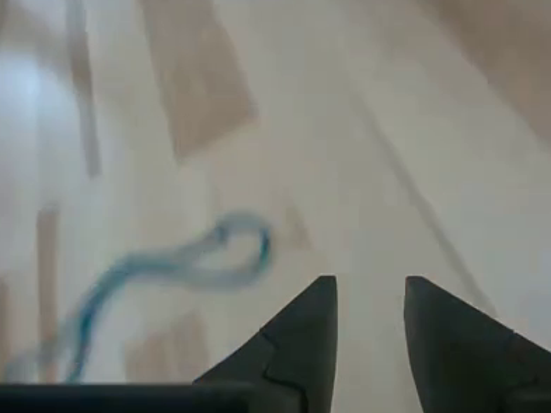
How far do you reckon the surface at x=269, y=49 is from the surface at x=414, y=210?
(A) 64 millimetres
(B) 34 millimetres
(C) 122 millimetres
(C) 122 millimetres
Ranking the surface at x=414, y=210 and the surface at x=276, y=111 by distance from the camera, which comes out farther?
(A) the surface at x=414, y=210
(B) the surface at x=276, y=111
(B) the surface at x=276, y=111
Distance of the surface at x=227, y=17 from camera < 500 millimetres?
(A) No
(B) Yes
(B) Yes
Depth of the surface at x=269, y=49 from the viewer?
(A) 110 millimetres
(B) 234 millimetres
(B) 234 millimetres
